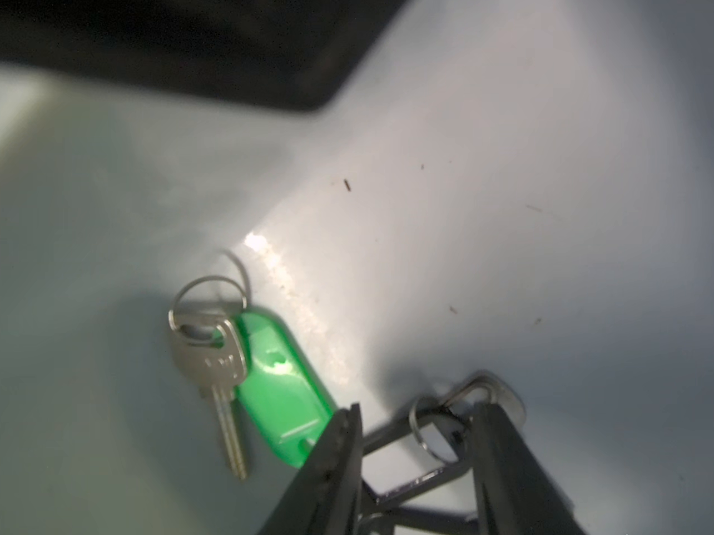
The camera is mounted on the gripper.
**Question:** hmm, the green-tagged key at 281,390... left of my hand or right?
**Answer:** Going by the photo, left.

**Question:** Needed: the hand-frame displacement taking the fingertips to the black-tagged key at 420,482.
**Answer:** To get to the black-tagged key at 420,482: 1mm left, 23mm down and 6mm forward.

**Question:** My hand camera: how far up or down to the green-tagged key at 281,390 from my aim?
**Answer:** 5mm up in the wrist view.

